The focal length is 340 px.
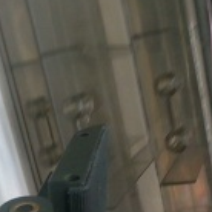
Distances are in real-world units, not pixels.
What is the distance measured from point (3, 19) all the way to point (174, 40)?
0.09 meters

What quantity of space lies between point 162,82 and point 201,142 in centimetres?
3.1

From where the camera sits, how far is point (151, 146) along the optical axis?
0.15 metres

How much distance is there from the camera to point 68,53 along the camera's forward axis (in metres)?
0.15

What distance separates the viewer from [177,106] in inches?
5.40

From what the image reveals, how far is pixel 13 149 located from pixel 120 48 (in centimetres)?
8.2

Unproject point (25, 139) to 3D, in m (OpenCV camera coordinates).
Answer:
(-0.042, 0.018, 0.180)

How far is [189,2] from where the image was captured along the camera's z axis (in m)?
0.12

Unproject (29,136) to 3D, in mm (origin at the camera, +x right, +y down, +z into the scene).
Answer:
(-39, 16, 178)

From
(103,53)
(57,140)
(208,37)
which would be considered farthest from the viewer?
(57,140)

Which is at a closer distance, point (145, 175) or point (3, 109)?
point (145, 175)

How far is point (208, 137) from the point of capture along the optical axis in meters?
0.14

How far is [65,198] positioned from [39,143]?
0.11 meters

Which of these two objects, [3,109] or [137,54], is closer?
[137,54]

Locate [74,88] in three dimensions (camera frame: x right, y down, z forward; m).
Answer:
(-0.014, -0.008, 0.152)

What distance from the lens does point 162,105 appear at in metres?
0.14

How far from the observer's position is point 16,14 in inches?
6.74

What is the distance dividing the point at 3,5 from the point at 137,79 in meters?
0.08

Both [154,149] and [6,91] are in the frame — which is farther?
[6,91]

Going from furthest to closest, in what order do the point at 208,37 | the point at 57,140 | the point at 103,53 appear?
1. the point at 57,140
2. the point at 103,53
3. the point at 208,37

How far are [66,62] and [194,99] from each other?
2.29 inches

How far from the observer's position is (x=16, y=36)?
0.569 ft

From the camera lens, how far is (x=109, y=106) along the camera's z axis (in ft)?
0.47
